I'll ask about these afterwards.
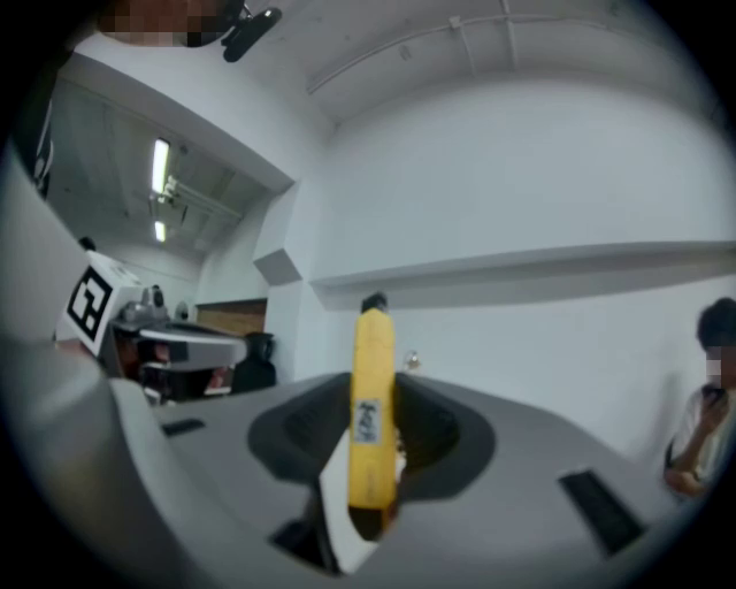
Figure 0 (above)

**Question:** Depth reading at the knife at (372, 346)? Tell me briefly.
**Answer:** The camera is 11.5 centimetres from the knife at (372, 346).

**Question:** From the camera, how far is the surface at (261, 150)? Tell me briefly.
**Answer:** It's roughly 75.9 centimetres from the lens.

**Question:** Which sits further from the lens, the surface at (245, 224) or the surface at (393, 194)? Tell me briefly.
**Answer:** The surface at (245, 224) is further.

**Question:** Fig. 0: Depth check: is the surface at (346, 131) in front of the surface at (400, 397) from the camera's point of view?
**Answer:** No

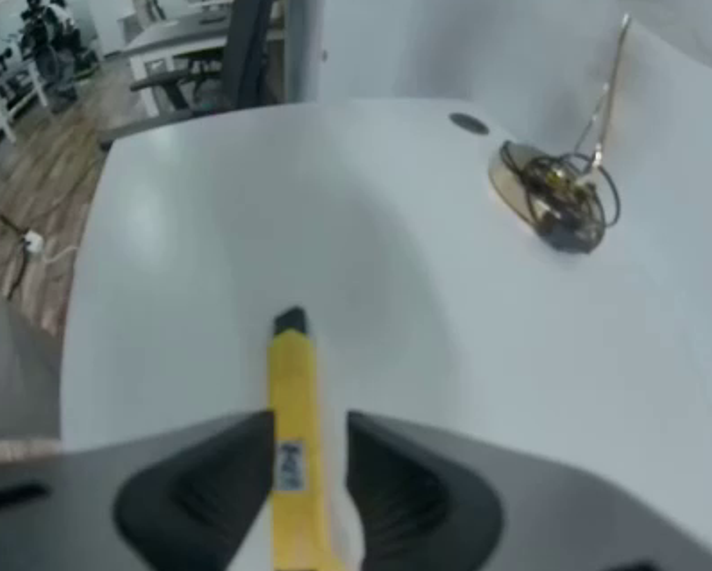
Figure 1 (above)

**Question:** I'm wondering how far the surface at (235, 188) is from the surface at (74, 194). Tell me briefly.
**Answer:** Roughly 236.1 centimetres in a straight line.

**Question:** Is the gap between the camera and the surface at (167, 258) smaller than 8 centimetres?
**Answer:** No

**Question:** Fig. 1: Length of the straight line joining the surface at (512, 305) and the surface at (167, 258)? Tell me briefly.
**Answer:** About 27.6 centimetres apart.

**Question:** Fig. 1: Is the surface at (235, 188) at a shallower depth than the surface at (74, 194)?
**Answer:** Yes

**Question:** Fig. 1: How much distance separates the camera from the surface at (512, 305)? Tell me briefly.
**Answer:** The surface at (512, 305) sits about 20.9 centimetres away.

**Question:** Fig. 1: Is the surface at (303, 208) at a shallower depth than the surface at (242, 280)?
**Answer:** No

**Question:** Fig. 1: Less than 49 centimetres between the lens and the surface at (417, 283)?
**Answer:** Yes

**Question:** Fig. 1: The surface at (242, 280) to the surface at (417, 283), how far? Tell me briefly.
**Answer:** Roughly 12.8 centimetres.

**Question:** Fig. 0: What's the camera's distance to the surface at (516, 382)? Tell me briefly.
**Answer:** Estimated at 47.7 centimetres.

